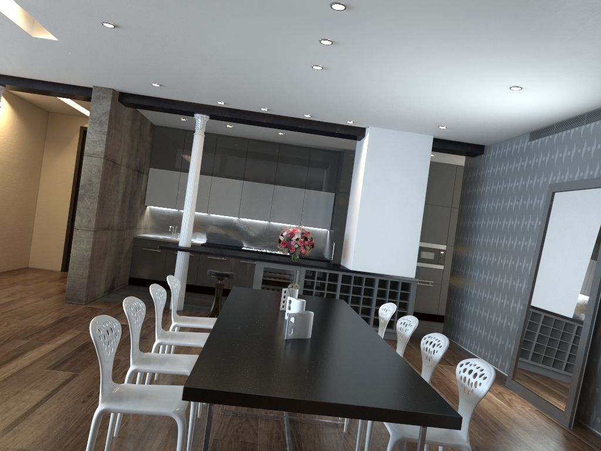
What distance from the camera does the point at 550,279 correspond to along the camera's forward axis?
17.8ft

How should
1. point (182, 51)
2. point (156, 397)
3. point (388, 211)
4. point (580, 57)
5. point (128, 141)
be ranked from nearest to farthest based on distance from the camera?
point (156, 397) → point (580, 57) → point (182, 51) → point (388, 211) → point (128, 141)

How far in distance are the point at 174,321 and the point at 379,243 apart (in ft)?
11.7

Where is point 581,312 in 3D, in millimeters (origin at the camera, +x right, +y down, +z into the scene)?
(2588, 802, 4786)

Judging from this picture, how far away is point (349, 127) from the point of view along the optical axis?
7675mm

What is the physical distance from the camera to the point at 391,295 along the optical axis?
7794mm

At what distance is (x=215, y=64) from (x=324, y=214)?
5095 mm

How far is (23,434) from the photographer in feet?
10.3

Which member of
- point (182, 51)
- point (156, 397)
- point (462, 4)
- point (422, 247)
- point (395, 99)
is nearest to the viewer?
point (156, 397)

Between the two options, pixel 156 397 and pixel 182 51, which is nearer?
pixel 156 397

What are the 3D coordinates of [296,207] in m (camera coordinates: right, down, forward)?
(-0.07, -0.34, 10.02)

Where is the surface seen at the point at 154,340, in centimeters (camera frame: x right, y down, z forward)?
(-161, 127, 571)

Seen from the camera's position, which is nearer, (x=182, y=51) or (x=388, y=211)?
(x=182, y=51)

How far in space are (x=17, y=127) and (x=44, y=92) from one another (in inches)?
67.2

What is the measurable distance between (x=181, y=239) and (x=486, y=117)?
448 cm

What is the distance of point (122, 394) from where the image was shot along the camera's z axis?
280 centimetres

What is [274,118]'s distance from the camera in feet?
24.9

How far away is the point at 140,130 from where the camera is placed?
888 cm

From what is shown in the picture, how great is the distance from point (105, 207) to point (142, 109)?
158cm

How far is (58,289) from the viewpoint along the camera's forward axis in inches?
316

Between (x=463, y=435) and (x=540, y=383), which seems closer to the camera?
(x=463, y=435)

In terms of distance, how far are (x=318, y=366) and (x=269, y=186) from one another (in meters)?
7.41

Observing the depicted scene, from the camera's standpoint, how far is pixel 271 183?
393 inches
